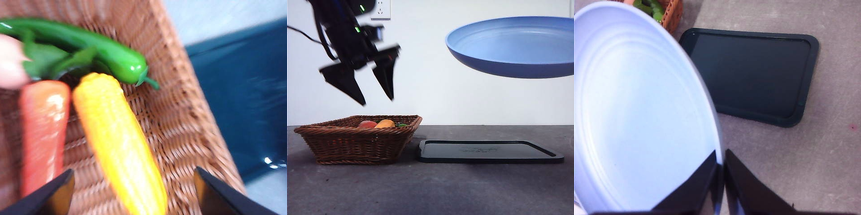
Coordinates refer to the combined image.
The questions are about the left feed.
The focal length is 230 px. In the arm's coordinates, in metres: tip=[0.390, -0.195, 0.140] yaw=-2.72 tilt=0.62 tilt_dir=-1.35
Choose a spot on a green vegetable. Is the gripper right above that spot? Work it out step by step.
Green vegetable: at (92, 52)
Where the gripper would land: (126, 175)
Error right in the picture ≈ -0.031 m
Error up in the picture ≈ 0.110 m
Picture right, in the arm's axes = (cos(yaw), sin(yaw)) = (cos(-2.72), sin(-2.72)) = (-0.912, -0.409)
Picture up, in the arm's axes = (-sin(yaw), cos(yaw)) = (0.409, -0.912)
Move = error right · picture right + error up · picture up = -0.031 · (-0.912, -0.409) + 0.110 · (0.409, -0.912) = (0.073, -0.088) m
New position = tip + move = (0.390, -0.195) + (0.073, -0.088) = (0.463, -0.283) m
Distance to move = √(0.073² + (-0.088)²) = 0.114 m
Lined up (within 0.02 m)? 0.114 ≥ 0.02, so no
